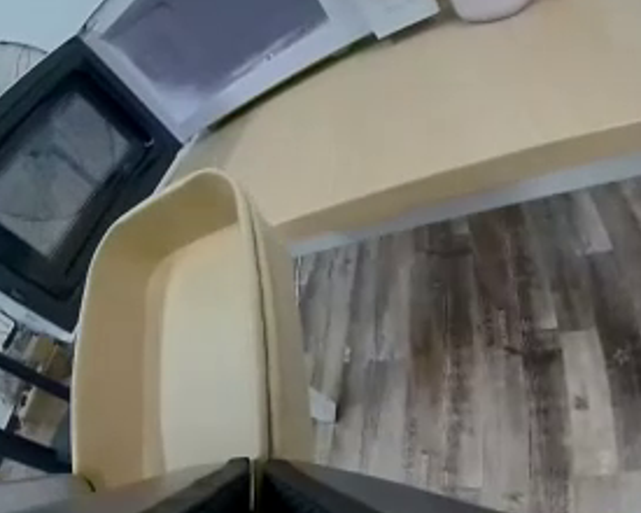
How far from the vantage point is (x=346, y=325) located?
1.224 meters

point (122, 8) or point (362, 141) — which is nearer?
point (362, 141)

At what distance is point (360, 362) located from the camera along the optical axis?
1103mm

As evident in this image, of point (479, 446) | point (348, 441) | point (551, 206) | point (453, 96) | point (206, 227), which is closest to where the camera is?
point (206, 227)

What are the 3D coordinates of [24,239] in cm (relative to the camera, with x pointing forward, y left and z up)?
(33.5, 35.2, 3.0)

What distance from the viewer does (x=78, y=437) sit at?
14.5 cm

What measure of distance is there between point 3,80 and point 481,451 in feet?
6.470

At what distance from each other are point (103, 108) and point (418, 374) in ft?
3.257

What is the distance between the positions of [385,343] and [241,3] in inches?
38.26

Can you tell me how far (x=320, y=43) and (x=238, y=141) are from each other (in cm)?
18.4

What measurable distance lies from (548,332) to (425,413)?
0.404 metres

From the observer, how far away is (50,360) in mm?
2180

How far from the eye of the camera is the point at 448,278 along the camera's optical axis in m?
1.155

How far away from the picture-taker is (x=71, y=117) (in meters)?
0.415

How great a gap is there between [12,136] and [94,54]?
0.196m

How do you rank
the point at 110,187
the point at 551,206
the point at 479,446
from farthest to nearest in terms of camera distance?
the point at 551,206 → the point at 479,446 → the point at 110,187

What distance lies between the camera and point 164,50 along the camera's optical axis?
0.482 meters

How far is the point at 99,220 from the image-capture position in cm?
42.5

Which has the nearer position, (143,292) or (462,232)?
(143,292)

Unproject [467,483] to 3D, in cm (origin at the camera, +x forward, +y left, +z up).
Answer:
(74.1, -37.6, -53.5)

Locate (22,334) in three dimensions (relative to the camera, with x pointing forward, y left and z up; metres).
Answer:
(2.173, 2.385, -0.586)

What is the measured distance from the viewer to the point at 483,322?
100.1cm

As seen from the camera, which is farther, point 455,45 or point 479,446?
point 479,446
